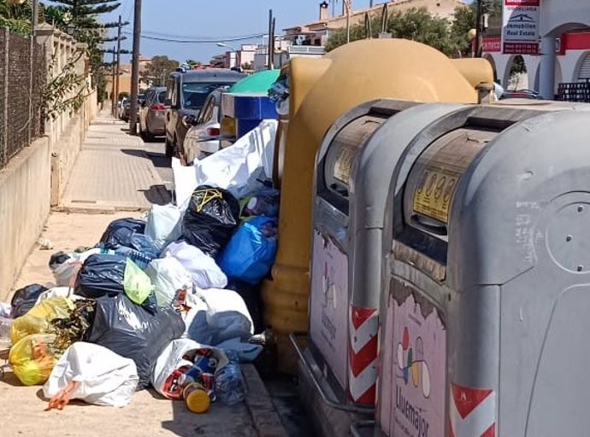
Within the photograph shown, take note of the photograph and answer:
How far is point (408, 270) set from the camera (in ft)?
12.3

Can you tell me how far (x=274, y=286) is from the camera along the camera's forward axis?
6.86 meters

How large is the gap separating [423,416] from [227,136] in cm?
922

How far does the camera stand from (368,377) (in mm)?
4547

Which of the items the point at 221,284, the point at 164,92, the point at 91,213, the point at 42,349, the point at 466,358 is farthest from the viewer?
the point at 164,92

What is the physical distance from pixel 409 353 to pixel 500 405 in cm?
70

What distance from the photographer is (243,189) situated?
860cm

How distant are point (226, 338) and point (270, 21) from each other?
50.8m

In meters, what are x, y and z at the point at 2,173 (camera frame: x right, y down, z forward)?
(-2.57, -0.39, 8.83)

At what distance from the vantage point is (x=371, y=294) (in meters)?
4.52

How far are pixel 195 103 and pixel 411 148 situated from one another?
18149 mm

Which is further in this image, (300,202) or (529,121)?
(300,202)

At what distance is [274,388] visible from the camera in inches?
257

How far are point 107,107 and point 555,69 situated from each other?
50994mm

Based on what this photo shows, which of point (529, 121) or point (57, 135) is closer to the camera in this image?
point (529, 121)

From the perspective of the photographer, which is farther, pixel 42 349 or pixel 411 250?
pixel 42 349

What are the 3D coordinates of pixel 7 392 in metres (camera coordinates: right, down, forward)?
(-1.70, 1.03, 5.96)

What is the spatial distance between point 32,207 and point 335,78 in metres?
5.42

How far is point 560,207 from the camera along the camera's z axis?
3088mm

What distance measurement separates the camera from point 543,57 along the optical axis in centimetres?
2869

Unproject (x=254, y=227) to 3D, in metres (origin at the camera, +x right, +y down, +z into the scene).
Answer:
(-0.29, 0.06, 7.26)

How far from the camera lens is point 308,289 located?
21.2ft

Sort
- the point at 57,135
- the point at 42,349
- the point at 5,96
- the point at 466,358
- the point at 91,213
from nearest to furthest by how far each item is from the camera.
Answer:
the point at 466,358 < the point at 42,349 < the point at 5,96 < the point at 91,213 < the point at 57,135
